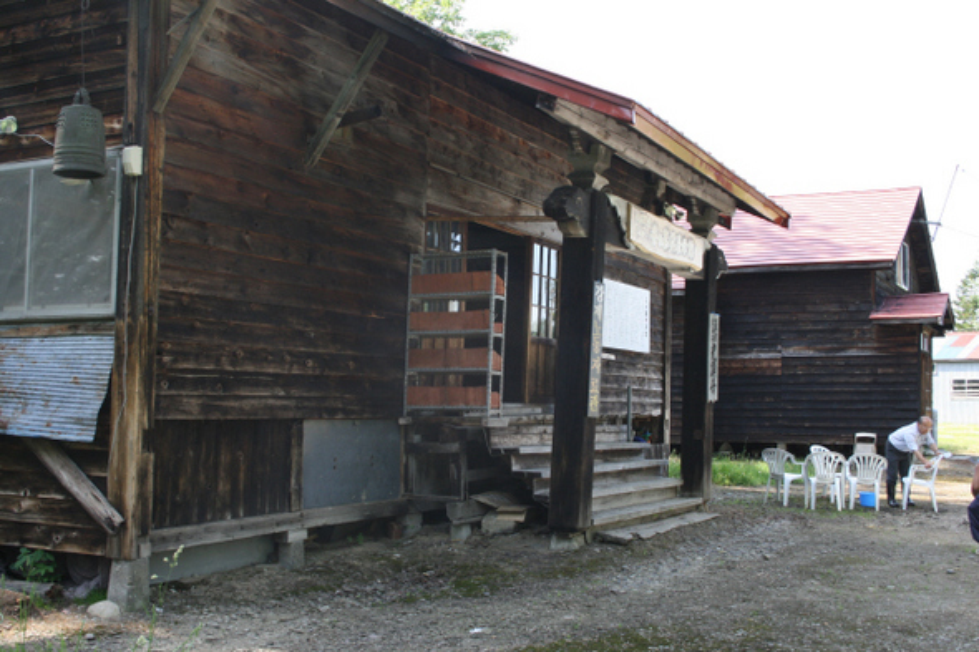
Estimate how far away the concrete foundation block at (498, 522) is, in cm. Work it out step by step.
Endpoints: (480, 524), (516, 524)
Actual span ≈ 33.5 cm
Apparent span = 516 − 480 = 36 px
Focal length ≈ 900 px
Depth = focal length × actual span / apparent span = 900 × 33.5 / 36 = 837.5 cm
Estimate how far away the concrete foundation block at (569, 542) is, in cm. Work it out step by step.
Endpoints: (549, 541), (586, 541)
Actual span ≈ 30.7 cm
Apparent span = 586 − 549 = 37 px
Depth = focal length × actual span / apparent span = 900 × 30.7 / 37 = 746.8 cm
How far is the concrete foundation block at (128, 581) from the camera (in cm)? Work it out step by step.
Endpoints: (128, 560), (128, 612)
Actual span ≈ 34.2 cm
Apparent span = 612 − 560 = 52 px
Depth = focal length × actual span / apparent span = 900 × 34.2 / 52 = 591.9 cm
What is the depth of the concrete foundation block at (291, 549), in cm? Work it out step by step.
Endpoints: (292, 529), (292, 569)
Actual span ≈ 32.4 cm
Apparent span = 569 − 529 = 40 px
Depth = focal length × actual span / apparent span = 900 × 32.4 / 40 = 729.0 cm
